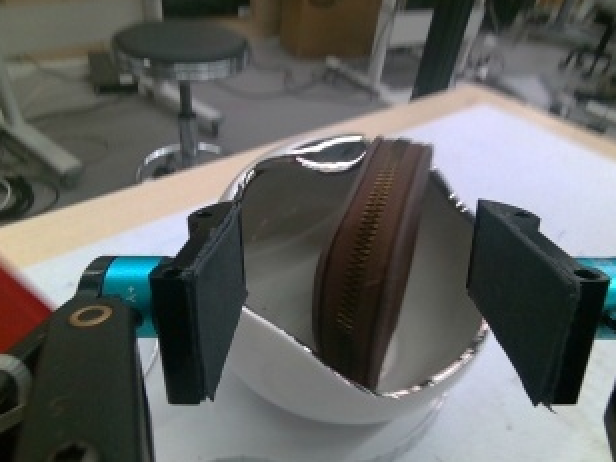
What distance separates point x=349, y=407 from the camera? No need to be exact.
16 centimeters
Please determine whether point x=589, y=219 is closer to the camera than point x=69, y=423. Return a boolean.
false
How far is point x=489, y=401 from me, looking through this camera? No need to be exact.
24 centimeters
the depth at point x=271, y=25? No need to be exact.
262 centimeters
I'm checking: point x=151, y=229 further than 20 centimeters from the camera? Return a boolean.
true
